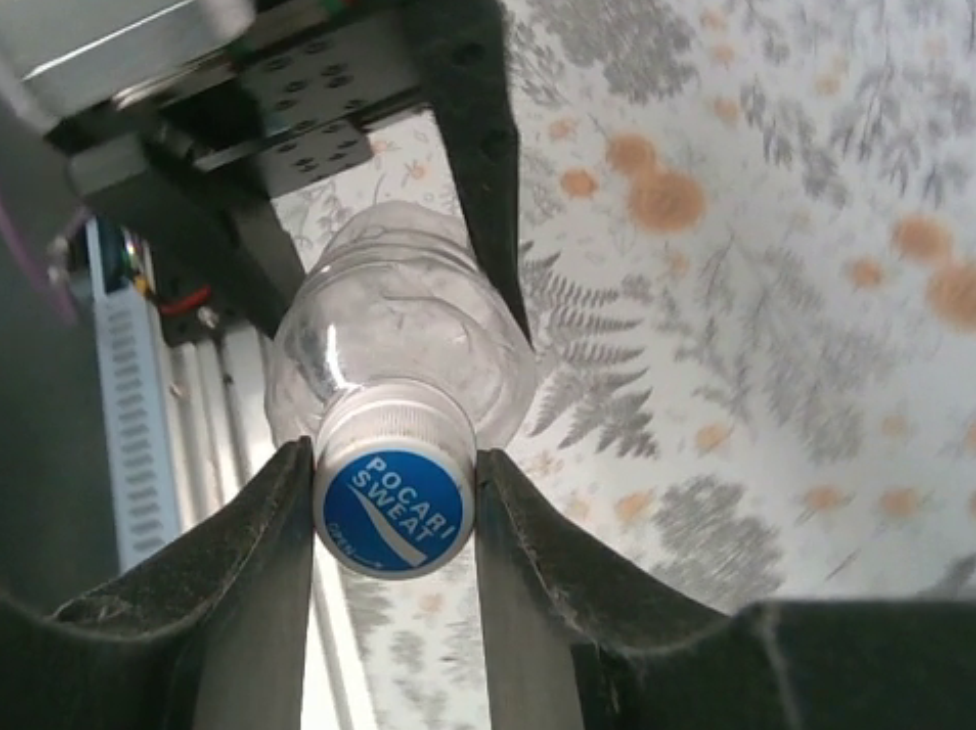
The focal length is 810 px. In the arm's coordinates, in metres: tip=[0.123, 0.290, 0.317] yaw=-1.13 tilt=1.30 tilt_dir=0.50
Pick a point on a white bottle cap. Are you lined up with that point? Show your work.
White bottle cap: at (395, 442)
Spot straight below the gripper: (523, 628)
Offset right in the picture ≈ 0.001 m
Offset up in the picture ≈ 0.000 m
Picture right, in the arm's axes = (cos(yaw), sin(yaw)) = (cos(-1.13), sin(-1.13)) = (0.427, -0.904)
Picture up, in the arm's axes = (-sin(yaw), cos(yaw)) = (0.904, 0.427)
Move = offset right × picture right + offset up × picture up = 0.001 × (0.427, -0.904) + 0.000 × (0.904, 0.427) = (0.000, -0.001) m
Goal = tip + move = (0.123, 0.290) + (0.000, -0.001) = (0.123, 0.289) m
Length of the move = √(0.000² + (-0.001)²) = 0.001 m
Lined up (within 0.02 m)? 0.001 < 0.02, so yes
